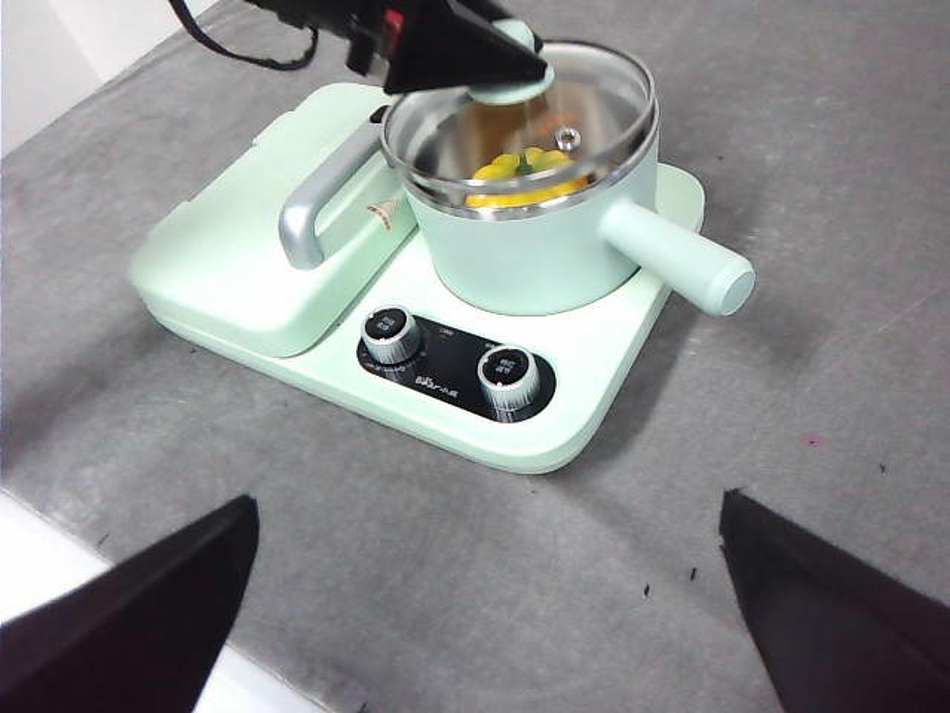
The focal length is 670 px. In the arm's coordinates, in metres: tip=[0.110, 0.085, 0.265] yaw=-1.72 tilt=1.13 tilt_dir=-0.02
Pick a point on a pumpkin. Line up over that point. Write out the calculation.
Pumpkin: pixel (502, 167)
Where the gripper would land: below the picture
Error right in the picture ≈ -0.018 m
Error up in the picture ≈ 0.276 m
Picture right, in the arm's axes = (cos(yaw), sin(yaw)) = (cos(-1.72), sin(-1.72)) = (-0.149, -0.989)
Picture up, in the arm's axes = (-sin(yaw), cos(yaw)) = (0.989, -0.149)
Move = error right * picture right + error up * picture up = -0.018 * (-0.149, -0.989) + 0.276 * (0.989, -0.149) = (0.276, -0.023) m
New position = tip + move = (0.110, 0.085) + (0.276, -0.023) = (0.386, 0.062) m
Length of the move = sqrt(0.276^2 + (-0.023)^2) = 0.277 m
Already lined up (within 0.02 m)? 0.277 >= 0.02, so no
